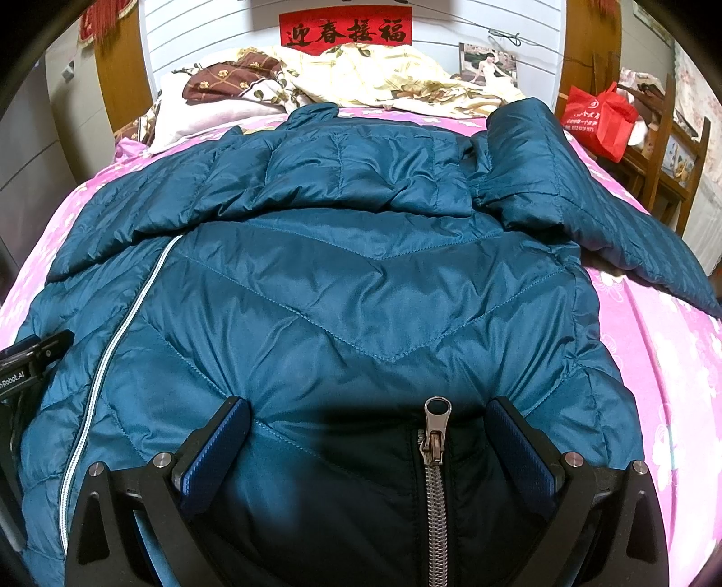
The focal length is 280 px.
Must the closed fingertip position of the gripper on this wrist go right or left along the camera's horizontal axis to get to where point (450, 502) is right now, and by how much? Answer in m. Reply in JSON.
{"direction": "right", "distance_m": 0.029}

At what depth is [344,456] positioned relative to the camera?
0.09 meters

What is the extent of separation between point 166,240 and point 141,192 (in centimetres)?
10.4

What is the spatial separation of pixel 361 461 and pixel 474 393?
0.05 m

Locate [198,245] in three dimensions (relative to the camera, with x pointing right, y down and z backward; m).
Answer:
(-0.111, -0.051, -0.160)

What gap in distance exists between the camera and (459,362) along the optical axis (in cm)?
10.7

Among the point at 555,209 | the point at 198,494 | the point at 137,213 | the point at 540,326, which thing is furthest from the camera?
the point at 137,213

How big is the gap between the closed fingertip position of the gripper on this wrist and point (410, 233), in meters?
0.10

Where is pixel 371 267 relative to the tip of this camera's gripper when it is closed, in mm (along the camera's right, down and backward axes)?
(3, -63, -7)

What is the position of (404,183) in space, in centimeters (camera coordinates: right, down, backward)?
(2.9, -9.8, -17.9)

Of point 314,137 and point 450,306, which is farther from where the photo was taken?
point 314,137

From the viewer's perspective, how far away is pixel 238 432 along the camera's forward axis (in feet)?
0.29

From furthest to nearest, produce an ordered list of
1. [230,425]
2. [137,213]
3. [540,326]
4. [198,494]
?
[137,213] → [540,326] → [230,425] → [198,494]

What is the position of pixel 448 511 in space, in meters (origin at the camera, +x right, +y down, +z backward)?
(0.029, 0.065, -0.076)

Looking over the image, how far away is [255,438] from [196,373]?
4.1 cm

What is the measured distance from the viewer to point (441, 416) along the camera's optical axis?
9.5 cm

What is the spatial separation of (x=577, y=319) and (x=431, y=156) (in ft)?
0.55

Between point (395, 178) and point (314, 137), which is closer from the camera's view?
point (395, 178)

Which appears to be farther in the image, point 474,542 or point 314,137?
point 314,137

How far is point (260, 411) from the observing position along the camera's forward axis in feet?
0.33

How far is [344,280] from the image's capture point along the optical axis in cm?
13.1

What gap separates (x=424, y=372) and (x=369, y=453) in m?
0.04

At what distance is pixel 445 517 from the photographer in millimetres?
74

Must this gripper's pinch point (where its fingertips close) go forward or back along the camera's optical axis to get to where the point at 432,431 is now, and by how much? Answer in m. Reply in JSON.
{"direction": "back", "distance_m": 0.036}

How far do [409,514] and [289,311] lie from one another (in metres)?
0.10

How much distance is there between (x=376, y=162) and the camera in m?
0.19

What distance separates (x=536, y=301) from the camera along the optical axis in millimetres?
118
